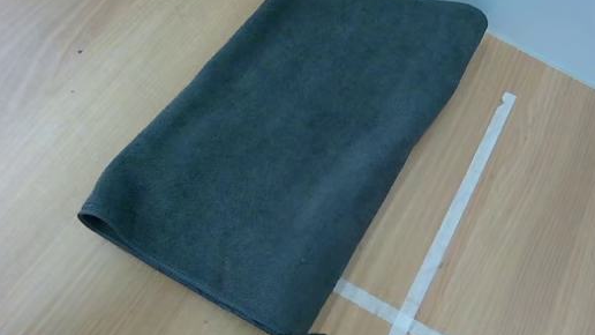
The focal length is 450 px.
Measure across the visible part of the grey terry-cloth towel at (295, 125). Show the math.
True size ≈ 18.1 cm
Endpoints: (203, 69), (390, 184)
Size in pixels = √((390 - 203)² + (184 - 69)²) = 220 px
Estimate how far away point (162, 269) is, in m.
0.310
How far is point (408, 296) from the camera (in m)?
0.339
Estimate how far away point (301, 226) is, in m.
0.330
